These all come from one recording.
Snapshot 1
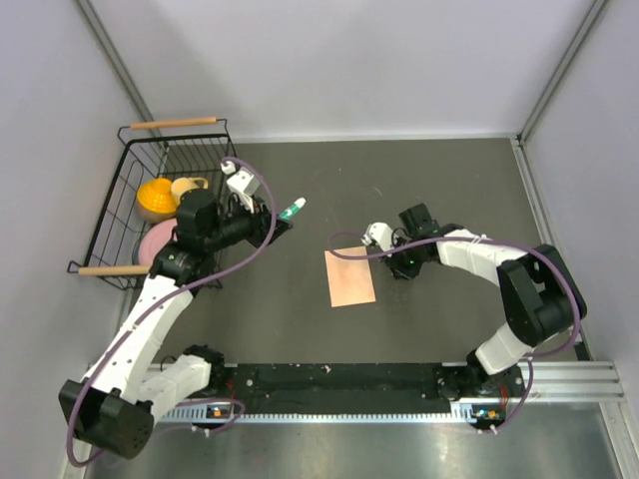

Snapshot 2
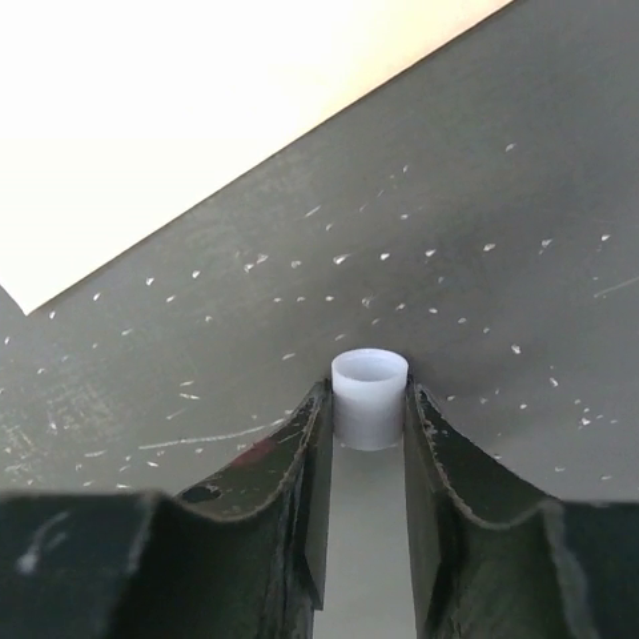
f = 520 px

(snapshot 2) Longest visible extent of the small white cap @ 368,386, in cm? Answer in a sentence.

End to end, the small white cap @ 368,386 spans about 2.7 cm.

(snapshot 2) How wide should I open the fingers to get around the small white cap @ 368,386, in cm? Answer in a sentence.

A gripper closing on the small white cap @ 368,386 needs an opening of about 1.7 cm.

